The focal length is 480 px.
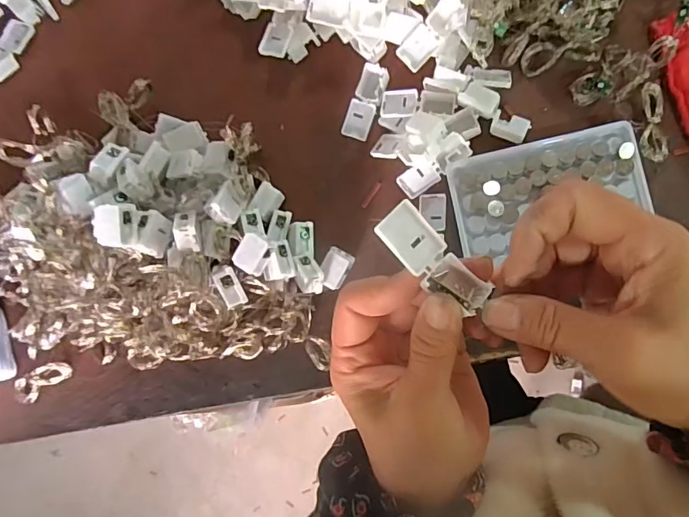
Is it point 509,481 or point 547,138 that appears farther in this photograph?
point 547,138

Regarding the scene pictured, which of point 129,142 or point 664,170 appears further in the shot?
point 129,142

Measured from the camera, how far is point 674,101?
31.1 centimetres

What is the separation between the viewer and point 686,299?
16.3 centimetres

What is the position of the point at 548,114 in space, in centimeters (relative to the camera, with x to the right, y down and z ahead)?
(14.8, -10.3, 33.6)

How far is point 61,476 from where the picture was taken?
1285 mm

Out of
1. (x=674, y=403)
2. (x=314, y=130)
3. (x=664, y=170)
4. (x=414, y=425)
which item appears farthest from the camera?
(x=314, y=130)

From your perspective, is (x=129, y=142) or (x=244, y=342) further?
(x=129, y=142)

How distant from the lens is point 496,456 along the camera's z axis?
0.887 ft

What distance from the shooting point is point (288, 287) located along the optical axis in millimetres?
356

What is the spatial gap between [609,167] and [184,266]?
0.963ft

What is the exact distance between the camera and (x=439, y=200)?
34.7cm

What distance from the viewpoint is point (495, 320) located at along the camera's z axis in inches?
7.70

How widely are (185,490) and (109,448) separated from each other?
0.230 m

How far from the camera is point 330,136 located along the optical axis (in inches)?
15.14

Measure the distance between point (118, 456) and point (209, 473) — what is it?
10.15 inches

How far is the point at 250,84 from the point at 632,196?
300 millimetres

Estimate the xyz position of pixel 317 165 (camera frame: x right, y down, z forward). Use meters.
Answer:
(-0.018, -0.071, 0.386)

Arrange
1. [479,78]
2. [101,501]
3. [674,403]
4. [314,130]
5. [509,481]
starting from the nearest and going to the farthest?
[674,403] → [509,481] → [479,78] → [314,130] → [101,501]

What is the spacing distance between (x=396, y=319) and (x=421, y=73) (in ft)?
0.663

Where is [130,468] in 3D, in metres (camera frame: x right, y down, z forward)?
(-0.499, 0.503, 1.208)

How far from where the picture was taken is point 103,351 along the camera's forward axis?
0.404 m

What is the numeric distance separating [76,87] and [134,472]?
103.5cm
